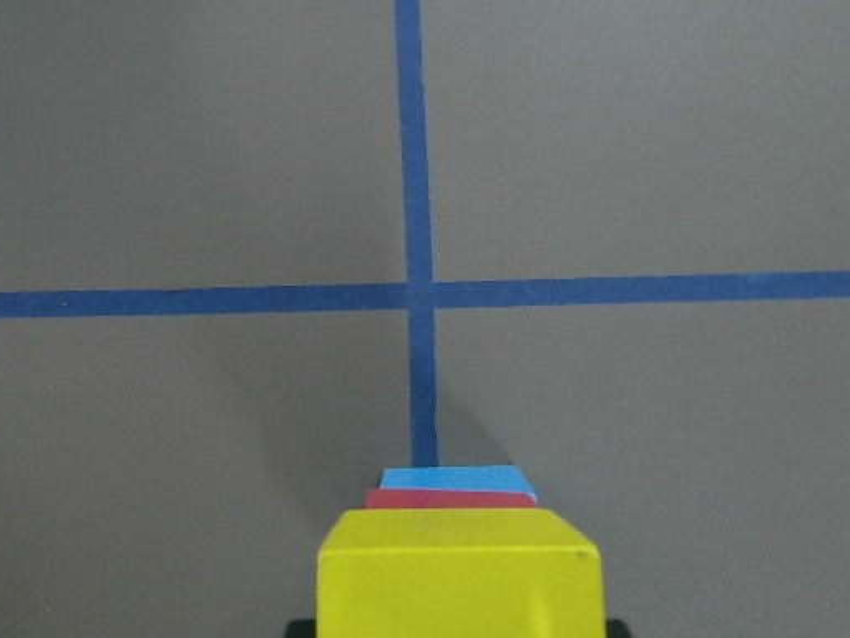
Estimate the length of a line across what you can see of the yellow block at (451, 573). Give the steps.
True span ~ 5.5 cm
Endpoints: (319, 573), (600, 573)
Span in pixels = 600 - 319 = 281 px
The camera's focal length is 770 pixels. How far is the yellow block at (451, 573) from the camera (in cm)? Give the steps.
Distance from the camera = focal length * true span / span in pixels = 770 * 5.5 / 281 = 15.1 cm
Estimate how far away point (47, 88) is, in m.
0.31
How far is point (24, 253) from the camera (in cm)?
30.0
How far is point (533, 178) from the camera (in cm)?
29.6
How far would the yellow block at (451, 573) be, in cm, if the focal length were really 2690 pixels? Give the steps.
Distance from the camera = focal length * true span / span in pixels = 2690 * 5.5 / 281 = 52.7 cm
